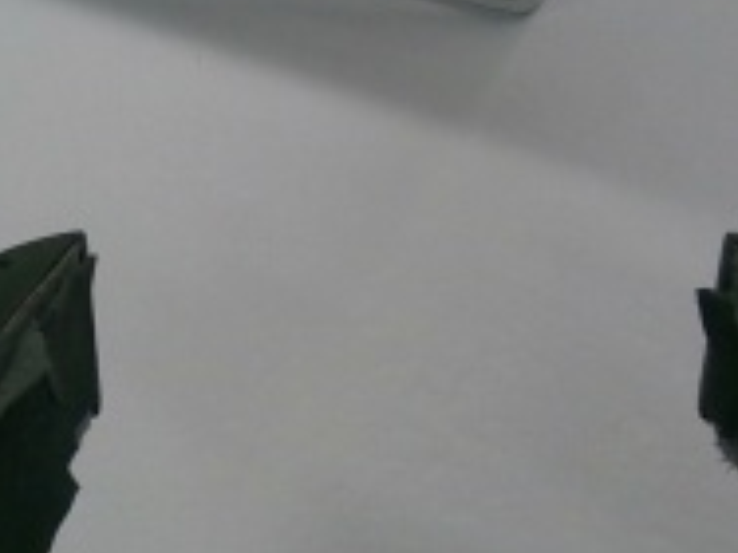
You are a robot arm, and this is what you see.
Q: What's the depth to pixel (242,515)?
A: roughly 181 mm
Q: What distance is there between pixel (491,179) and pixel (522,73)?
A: roughly 36 mm
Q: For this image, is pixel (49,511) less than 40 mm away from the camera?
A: no
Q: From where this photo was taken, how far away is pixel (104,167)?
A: roughly 228 mm
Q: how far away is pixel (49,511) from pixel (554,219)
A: roughly 152 mm
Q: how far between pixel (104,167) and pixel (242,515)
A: roughly 103 mm
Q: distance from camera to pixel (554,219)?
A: roughly 209 mm
